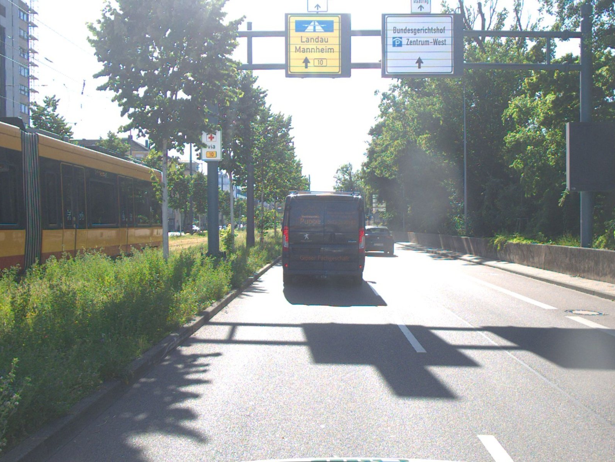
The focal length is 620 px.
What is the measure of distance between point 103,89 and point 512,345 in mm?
9469

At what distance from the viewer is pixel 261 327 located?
905 cm

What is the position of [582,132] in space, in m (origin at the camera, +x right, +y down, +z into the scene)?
(7.98, -2.72, 17.73)

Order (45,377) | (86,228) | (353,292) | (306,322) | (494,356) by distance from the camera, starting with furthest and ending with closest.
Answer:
(86,228), (353,292), (306,322), (494,356), (45,377)

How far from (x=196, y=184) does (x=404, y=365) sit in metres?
68.0

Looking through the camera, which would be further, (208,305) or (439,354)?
(208,305)

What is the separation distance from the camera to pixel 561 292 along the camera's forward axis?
14.0 meters

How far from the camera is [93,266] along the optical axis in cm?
1364

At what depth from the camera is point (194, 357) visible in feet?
23.5

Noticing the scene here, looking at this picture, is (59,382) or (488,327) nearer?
(59,382)

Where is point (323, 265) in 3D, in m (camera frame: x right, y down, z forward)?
(0.38, 0.77, 14.47)

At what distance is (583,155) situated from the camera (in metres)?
17.7

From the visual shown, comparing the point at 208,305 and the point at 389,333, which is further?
the point at 208,305

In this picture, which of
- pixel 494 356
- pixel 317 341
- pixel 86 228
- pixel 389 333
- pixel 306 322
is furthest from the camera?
pixel 86 228

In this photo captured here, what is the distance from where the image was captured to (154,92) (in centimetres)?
1305

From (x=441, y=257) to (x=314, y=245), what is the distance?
1453 cm

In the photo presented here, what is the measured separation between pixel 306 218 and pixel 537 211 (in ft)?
55.4

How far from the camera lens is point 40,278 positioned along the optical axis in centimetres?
1098

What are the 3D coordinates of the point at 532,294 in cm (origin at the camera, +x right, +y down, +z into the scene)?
(494, 133, 1350)

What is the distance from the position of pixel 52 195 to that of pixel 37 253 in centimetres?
150

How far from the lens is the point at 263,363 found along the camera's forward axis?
679 cm

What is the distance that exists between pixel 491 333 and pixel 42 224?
10336 mm

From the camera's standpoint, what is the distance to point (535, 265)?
20951 mm
